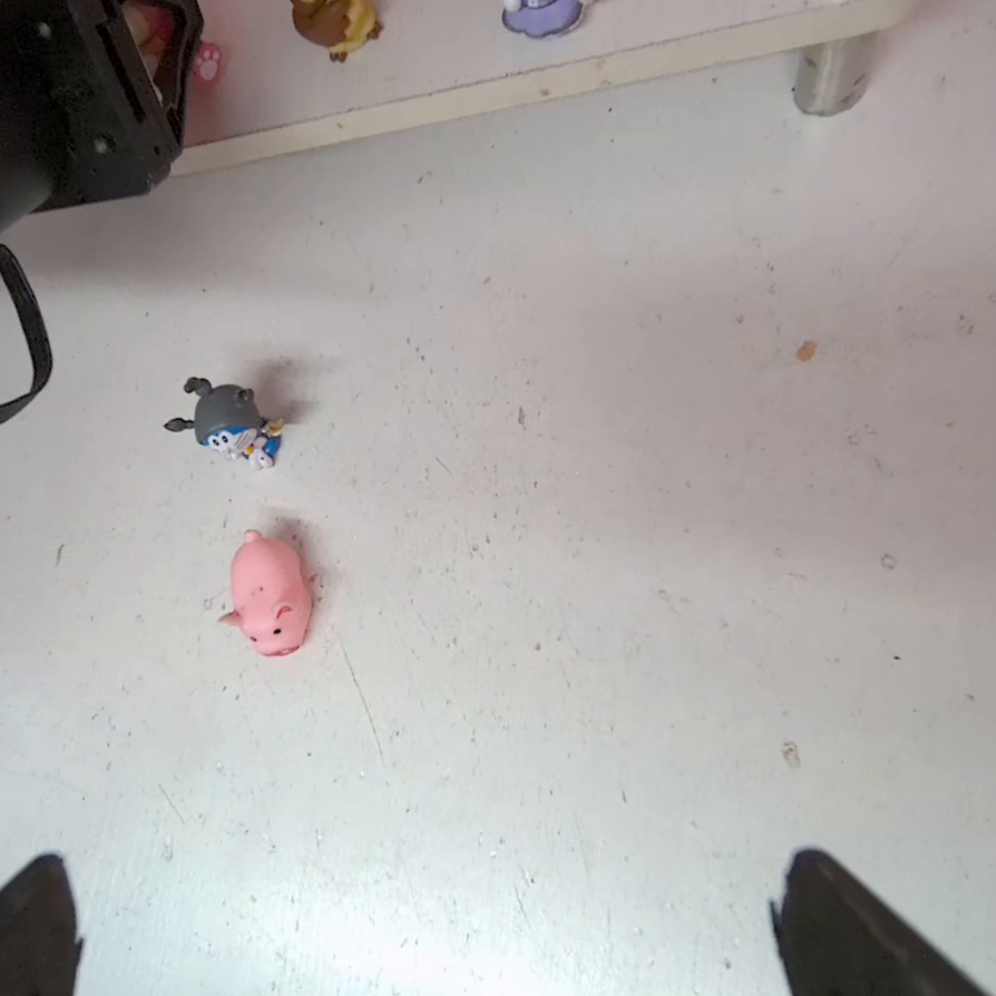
Operator: Swinging the camera right or left: which one points it more away from the grey figurine? Answer in JSON.
Robot: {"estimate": "right"}
Operator: Suppose two copies of the grey figurine slid sideways at the same speed in opposite directions. Which way, right or left, is the one that exits the photo last going? Answer in JSON.
Robot: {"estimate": "right"}
